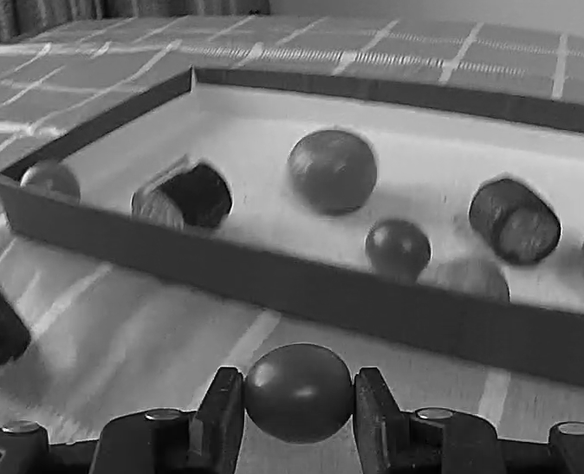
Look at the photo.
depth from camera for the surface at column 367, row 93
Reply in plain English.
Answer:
The surface at column 367, row 93 sits about 15.5 inches away.
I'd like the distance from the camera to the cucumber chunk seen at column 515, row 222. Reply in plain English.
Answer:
I'd estimate 10.1 inches.
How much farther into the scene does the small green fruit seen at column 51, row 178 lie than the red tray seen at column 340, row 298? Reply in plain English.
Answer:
About 3.3 inches.
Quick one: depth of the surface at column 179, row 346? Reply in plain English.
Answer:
Its depth is about 9.5 inches.
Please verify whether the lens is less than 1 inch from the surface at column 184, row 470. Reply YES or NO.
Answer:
NO
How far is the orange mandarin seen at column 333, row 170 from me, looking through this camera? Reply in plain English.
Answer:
The camera is 11.9 inches from the orange mandarin seen at column 333, row 170.
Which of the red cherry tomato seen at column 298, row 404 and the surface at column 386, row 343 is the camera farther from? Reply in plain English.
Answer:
The farther one is the surface at column 386, row 343.
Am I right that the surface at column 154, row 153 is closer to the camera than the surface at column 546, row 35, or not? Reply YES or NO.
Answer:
YES
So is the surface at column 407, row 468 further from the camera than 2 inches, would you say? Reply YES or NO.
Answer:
YES
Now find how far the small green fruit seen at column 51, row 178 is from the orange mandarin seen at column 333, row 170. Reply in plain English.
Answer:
Best guess: 5.6 inches.
